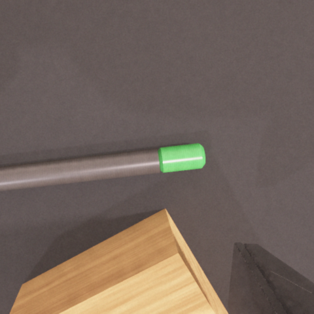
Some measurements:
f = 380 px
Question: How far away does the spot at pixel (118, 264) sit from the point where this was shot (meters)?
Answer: 0.100 meters.

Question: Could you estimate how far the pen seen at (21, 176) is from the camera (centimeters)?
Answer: 10.4 centimeters.

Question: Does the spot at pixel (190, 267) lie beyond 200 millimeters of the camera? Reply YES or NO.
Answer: NO.

